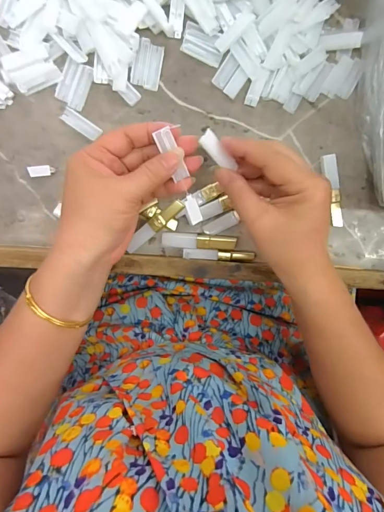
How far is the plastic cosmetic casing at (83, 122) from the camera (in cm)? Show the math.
Endpoints: (63, 112), (98, 137)
Physical size ≈ 4.3 cm
Apparent size = √((98 - 63)² + (137 - 112)²) = 43 px
Focal length ≈ 350 px
Distance from the camera = focal length · physical size / apparent size = 350 · 4.3 / 43 = 35.0 cm
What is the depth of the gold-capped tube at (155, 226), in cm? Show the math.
Endpoints: (126, 250), (183, 204)
Physical size ≈ 7.4 cm
Apparent size = √((183 - 126)² + (250 - 204)²) = 73 px
Distance from the camera = focal length · physical size / apparent size = 350 · 7.4 / 73 = 35.5 cm
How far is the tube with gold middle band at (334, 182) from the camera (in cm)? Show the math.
Endpoints: (327, 154), (337, 227)
Physical size ≈ 7.8 cm
Apparent size = √((337 - 327)² + (227 - 154)²) = 74 px
Distance from the camera = focal length · physical size / apparent size = 350 · 7.8 / 74 = 36.9 cm
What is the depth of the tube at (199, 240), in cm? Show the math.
Endpoints: (161, 239), (237, 242)
Physical size ≈ 7.8 cm
Apparent size = √((237 - 161)² + (242 - 239)²) = 76 px
Distance from the camera = focal length · physical size / apparent size = 350 · 7.8 / 76 = 35.9 cm
